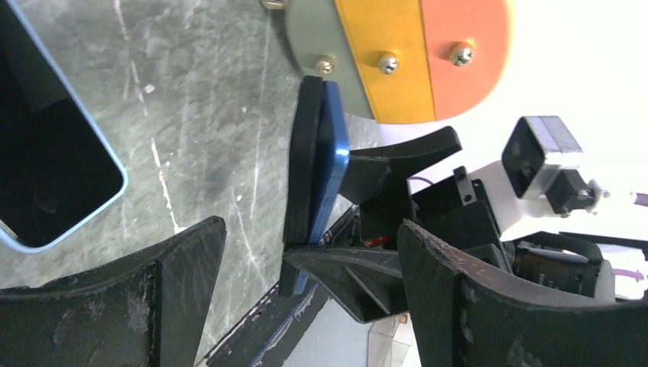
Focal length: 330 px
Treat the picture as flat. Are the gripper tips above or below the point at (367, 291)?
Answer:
Above
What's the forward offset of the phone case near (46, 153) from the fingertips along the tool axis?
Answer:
5.1 centimetres
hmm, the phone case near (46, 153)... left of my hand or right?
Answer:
Left
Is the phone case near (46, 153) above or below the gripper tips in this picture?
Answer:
Above
